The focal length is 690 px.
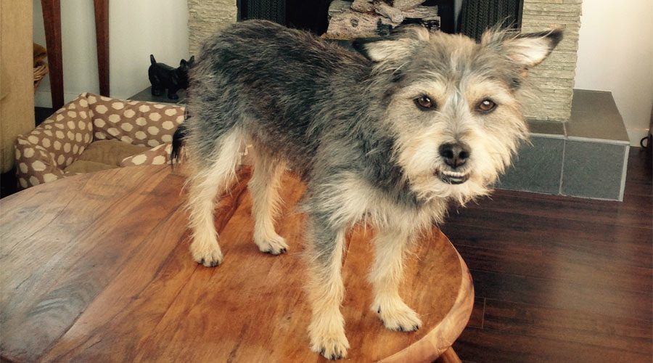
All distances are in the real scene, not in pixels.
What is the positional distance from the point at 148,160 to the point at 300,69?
53.5 inches

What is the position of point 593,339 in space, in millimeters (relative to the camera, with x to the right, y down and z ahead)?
(861, 509, 2232)

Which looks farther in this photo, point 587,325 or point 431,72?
point 587,325

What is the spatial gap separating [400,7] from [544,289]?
1702 mm

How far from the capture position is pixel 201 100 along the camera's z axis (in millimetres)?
1681

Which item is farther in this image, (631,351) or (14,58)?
(14,58)

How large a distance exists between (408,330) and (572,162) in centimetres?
199

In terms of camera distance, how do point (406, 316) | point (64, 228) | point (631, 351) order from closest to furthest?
point (406, 316) < point (64, 228) < point (631, 351)

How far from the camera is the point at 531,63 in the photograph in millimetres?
1319

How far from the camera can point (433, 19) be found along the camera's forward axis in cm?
348

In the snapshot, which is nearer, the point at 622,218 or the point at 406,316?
the point at 406,316

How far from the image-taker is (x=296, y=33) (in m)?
1.62

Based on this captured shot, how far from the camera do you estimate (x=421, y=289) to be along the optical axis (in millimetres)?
1601

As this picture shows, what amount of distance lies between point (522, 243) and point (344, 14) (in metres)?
1.52

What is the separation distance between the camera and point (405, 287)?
161 cm

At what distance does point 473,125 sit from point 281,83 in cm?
48

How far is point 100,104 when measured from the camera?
3.24 metres

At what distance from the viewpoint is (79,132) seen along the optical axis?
3.12 m

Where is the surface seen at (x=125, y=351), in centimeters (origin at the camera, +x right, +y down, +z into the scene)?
(-39, 33, 134)

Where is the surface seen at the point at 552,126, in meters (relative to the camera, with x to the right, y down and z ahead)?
(1.05, -0.25, 3.21)

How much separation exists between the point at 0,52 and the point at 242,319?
1935mm

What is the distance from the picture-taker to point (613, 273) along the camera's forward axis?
260 centimetres

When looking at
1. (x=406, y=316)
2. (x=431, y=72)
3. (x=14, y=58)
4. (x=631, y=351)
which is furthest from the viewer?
(x=14, y=58)
